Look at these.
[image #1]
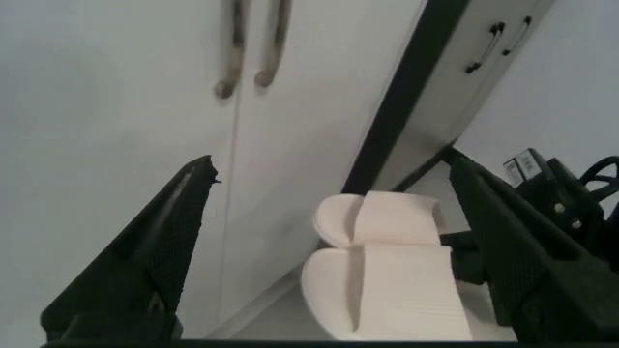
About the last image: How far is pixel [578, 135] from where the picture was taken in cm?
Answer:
94.8
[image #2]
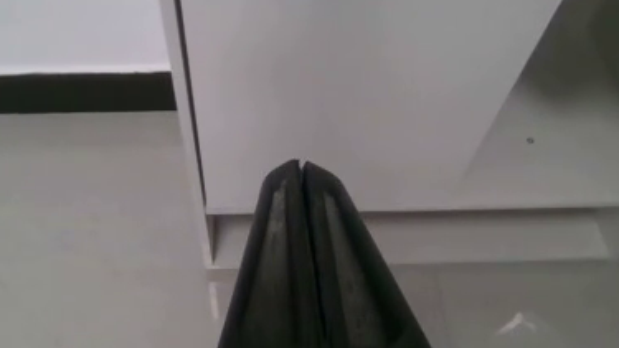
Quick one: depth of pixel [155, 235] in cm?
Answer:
56.9
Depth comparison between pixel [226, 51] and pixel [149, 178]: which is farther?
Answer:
pixel [149, 178]
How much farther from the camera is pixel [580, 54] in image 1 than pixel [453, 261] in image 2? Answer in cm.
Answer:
29.5
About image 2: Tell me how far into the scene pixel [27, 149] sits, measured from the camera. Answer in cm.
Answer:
61.0
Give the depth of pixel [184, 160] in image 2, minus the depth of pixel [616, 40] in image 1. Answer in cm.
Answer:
-20.4
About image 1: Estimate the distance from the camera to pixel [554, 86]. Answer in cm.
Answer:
94.5
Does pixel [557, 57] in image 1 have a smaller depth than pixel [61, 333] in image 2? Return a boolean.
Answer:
False
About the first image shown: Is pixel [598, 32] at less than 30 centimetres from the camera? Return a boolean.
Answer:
False
